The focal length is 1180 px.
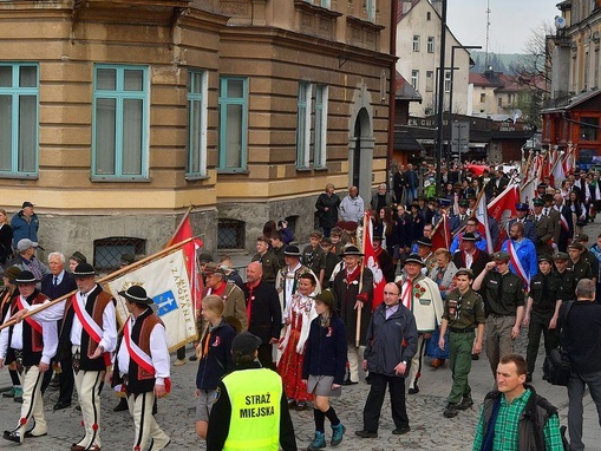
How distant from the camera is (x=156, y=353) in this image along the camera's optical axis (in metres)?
11.7

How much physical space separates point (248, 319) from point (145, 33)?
10.9 m

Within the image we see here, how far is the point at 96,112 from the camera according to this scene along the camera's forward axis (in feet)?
77.5

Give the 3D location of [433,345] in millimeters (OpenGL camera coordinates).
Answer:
(1972, -1774, -17600)

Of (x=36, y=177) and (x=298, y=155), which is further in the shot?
(x=298, y=155)

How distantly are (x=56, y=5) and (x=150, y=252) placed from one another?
5.20m

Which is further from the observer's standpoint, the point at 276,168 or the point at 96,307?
the point at 276,168

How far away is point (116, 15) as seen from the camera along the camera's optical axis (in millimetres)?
23159

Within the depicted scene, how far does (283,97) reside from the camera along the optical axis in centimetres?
3064

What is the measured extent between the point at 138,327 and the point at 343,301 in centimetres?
456

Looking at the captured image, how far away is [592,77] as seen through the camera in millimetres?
77923

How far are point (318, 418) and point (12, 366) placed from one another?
3.95 metres

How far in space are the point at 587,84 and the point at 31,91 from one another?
202 feet

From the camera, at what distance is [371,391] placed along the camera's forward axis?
13346 mm

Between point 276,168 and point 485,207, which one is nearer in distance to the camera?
point 485,207

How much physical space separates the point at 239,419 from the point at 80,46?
16.0 metres

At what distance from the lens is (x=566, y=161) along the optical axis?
122 ft

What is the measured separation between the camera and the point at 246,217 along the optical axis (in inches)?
1151

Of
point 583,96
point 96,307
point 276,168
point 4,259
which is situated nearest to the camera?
point 96,307

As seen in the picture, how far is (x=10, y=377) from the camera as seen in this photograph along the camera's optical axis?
51.9 ft

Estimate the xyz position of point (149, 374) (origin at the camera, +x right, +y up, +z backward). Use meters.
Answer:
(-1.51, -1.50, -11.77)

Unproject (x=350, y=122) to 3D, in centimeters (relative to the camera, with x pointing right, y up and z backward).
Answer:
(152, 317, -3640)

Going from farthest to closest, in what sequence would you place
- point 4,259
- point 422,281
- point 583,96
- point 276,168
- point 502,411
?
point 583,96, point 276,168, point 4,259, point 422,281, point 502,411
